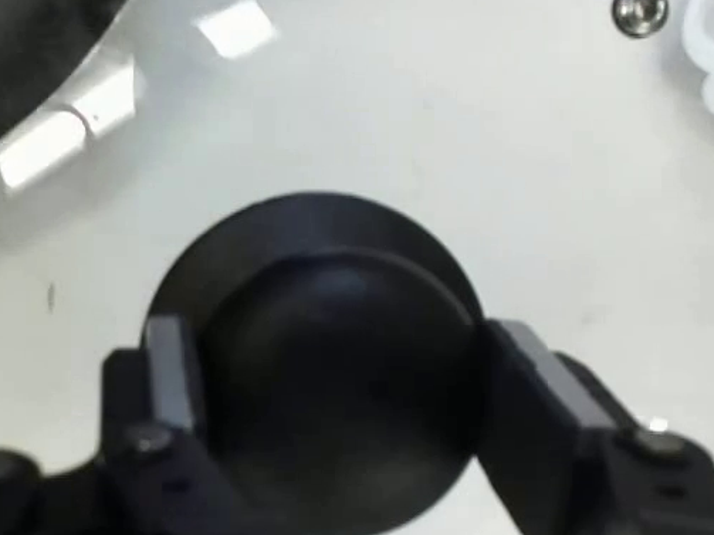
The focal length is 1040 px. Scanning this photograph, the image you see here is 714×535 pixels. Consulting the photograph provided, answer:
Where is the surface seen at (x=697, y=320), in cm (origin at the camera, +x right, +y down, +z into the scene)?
(12.3, 2.0, 42.0)

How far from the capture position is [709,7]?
0.391m

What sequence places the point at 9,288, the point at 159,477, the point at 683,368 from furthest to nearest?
the point at 683,368 → the point at 9,288 → the point at 159,477

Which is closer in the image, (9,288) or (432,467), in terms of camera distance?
(432,467)

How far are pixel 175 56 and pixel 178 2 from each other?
19mm

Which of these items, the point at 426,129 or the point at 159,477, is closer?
the point at 159,477

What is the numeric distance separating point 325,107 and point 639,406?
0.166 metres

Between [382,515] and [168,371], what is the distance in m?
0.042

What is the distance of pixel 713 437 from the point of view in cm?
43.1

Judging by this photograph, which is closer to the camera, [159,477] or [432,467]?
[159,477]

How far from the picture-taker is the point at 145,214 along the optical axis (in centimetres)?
37.5

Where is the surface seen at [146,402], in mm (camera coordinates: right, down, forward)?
(-28, 18, 137)

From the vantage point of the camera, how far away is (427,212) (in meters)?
0.393

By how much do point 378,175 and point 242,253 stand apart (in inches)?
8.87

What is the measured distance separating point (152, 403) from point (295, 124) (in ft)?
0.816

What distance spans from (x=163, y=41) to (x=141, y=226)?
0.067 m

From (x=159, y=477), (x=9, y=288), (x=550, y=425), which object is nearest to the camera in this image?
(x=159, y=477)

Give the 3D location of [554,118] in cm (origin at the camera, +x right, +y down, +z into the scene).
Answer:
(6.8, -5.3, 39.2)

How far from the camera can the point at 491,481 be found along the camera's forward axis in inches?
6.63

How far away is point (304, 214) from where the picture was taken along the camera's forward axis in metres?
0.171

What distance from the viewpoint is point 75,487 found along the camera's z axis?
0.394 feet

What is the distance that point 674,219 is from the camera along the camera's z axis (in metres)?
0.409

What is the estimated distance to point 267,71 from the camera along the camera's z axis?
369mm
